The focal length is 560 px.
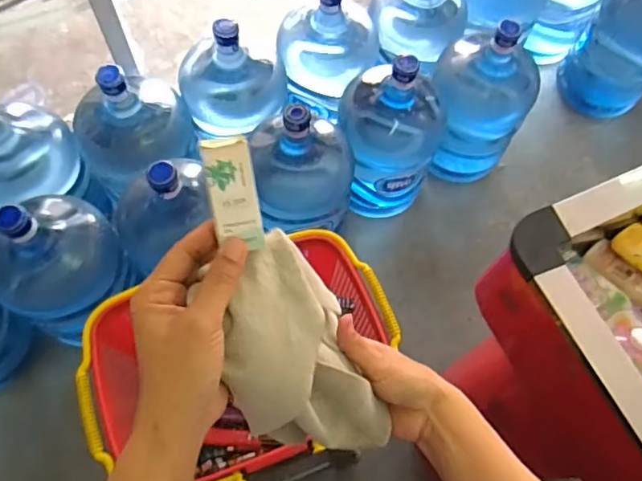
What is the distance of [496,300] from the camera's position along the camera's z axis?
680 millimetres

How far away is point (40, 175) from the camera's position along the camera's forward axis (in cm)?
134.3

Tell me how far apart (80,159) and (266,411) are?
114.6 cm

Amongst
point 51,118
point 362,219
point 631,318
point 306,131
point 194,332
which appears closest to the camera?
point 194,332

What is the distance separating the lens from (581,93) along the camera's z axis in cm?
185.2

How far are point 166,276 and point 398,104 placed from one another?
104.2 cm

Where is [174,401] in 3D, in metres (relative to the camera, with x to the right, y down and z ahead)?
(-0.085, 0.094, 0.324)

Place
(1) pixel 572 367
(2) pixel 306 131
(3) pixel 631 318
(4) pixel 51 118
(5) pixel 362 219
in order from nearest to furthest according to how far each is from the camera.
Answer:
(1) pixel 572 367, (3) pixel 631 318, (2) pixel 306 131, (4) pixel 51 118, (5) pixel 362 219

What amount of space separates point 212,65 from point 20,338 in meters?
0.820

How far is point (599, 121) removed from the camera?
190.9cm

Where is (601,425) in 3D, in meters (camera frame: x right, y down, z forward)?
(0.289, 0.190, 0.573)

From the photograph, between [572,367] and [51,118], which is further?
[51,118]

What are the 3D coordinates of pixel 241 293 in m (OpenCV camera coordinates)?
(-0.050, 0.033, 0.351)

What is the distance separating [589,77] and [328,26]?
37.59 inches

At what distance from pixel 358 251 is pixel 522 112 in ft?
1.974

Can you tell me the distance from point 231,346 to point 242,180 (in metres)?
0.104

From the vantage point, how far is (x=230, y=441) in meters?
0.875

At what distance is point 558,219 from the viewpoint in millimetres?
616

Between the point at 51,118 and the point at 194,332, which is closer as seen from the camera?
the point at 194,332

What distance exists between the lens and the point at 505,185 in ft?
5.603

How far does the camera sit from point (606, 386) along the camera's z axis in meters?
0.544

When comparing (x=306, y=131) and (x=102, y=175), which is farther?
(x=102, y=175)

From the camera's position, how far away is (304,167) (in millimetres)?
1252
